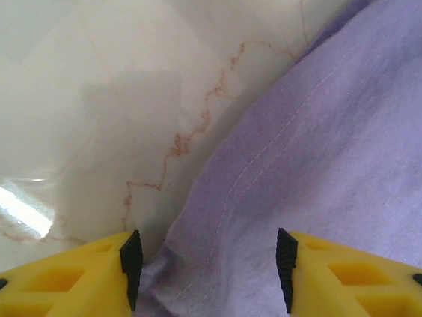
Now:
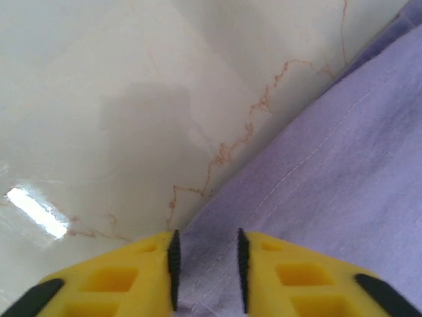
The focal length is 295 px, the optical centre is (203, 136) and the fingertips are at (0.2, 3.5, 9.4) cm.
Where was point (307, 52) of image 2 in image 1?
[265, 32]
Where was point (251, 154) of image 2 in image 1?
[209, 143]
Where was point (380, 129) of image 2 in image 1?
[345, 110]
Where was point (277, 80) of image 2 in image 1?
[233, 63]
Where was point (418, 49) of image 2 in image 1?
[382, 23]
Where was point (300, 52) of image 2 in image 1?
[258, 32]
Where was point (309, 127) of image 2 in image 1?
[269, 112]
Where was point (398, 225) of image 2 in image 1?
[367, 208]
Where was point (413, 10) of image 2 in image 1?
out of view
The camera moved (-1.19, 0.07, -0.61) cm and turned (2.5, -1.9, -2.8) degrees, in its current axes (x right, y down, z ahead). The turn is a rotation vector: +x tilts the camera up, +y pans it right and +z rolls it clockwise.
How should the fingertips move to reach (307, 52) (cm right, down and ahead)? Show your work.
In image 1: (265, 32)
Lens distortion: small
Corrected for the turn = (265, 32) rotated by (-2.5, 1.9, 2.8) degrees = (279, 49)
Disparity in x = 279 - 307 = -28 px
Pixels from centre = 279 - 203 = 76 px
Depth = (focal length * move right - pixels from centre * move ahead) / disparity = (295 * (-1.19) - 76 * (-0.61)) / (-28) = (-351.05 - (-46.36)) / (-28) = -304.69 / (-28) = 10.9 cm
Right of the camera = (x - centre x) * depth / focal length = (307 - 203) * 10.9 / 295 = 3.8 cm
Down from the camera = (y - centre y) * depth / focal length = (52 - 136) * 10.9 / 295 = -3.1 cm
From the fingertips = (right, down, depth) - fingertips = (3.8, -3.1, 10.9) - (0.2, 3.5, 9.4) = (3.6, -6.6, 1.5) cm
Between the fingers? no
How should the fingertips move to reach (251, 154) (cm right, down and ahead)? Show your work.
In image 1: (209, 143)
Lens distortion: small
Corrected for the turn = (209, 143) rotated by (-2.5, 1.9, 2.8) degrees = (218, 156)
Disparity in x = 218 - 251 = -33 px
Pixels from centre = 218 - 203 = 15 px
Depth = (focal length * move right - pixels from centre * move ahead) / disparity = (295 * (-1.19) - 15 * (-0.61)) / (-33) = (-351.05 - (-9.15)) / (-33) = -341.9 / (-33) = 10.4 cm
Right of the camera = (x - centre x) * depth / focal length = (251 - 203) * 10.4 / 295 = 1.7 cm
Down from the camera = (y - centre y) * depth / focal length = (154 - 136) * 10.4 / 295 = 0.6 cm
From the fingertips = (right, down, depth) - fingertips = (1.7, 0.6, 10.4) - (0.2, 3.5, 9.4) = (1.5, -2.9, 1.0) cm
Between the fingers? no
